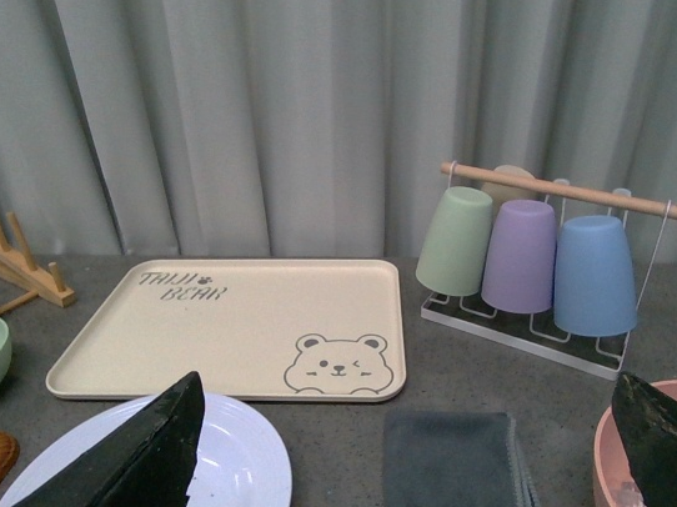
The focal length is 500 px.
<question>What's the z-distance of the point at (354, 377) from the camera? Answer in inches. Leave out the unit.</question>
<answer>20.7</answer>
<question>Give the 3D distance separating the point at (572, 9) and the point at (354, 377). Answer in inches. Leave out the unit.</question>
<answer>20.8</answer>
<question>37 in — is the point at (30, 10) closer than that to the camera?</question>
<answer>yes</answer>
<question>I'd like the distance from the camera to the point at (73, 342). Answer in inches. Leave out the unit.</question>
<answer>23.2</answer>
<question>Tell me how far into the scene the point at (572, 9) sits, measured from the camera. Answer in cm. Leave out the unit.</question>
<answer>62.0</answer>
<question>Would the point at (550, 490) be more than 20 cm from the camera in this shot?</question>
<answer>yes</answer>
